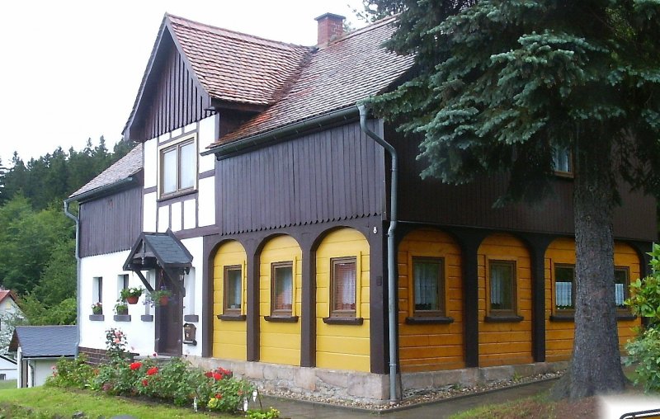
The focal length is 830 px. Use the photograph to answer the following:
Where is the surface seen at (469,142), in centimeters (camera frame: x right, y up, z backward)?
(177, 85, -1055)

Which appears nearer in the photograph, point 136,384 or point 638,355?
point 638,355

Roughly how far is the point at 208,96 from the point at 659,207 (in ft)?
42.6

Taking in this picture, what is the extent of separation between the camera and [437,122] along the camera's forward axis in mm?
10695

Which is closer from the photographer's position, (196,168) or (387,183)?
(387,183)

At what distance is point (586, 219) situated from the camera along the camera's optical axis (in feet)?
36.8

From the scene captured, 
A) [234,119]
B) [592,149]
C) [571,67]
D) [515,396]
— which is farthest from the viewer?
[234,119]

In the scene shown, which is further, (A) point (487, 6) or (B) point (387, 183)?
(B) point (387, 183)

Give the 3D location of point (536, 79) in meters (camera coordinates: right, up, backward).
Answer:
(2.38, 1.49, -9.59)

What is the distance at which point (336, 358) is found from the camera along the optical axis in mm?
14523

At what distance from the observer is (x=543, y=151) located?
41.3ft

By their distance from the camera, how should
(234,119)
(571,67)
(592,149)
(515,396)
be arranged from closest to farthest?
(571,67), (592,149), (515,396), (234,119)

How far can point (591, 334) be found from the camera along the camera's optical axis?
10977mm

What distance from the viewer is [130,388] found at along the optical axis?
1416cm

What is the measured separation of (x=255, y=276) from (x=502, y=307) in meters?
4.90

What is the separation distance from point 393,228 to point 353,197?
3.98 ft

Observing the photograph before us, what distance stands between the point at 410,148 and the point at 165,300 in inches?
304

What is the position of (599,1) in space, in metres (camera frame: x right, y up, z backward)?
(3.38, 2.61, -10.47)

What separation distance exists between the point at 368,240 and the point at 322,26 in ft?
36.1

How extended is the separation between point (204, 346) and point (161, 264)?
206 centimetres

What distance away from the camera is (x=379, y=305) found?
13.6 meters

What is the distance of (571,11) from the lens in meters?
10.7

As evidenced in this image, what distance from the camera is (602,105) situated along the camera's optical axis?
10.0 m
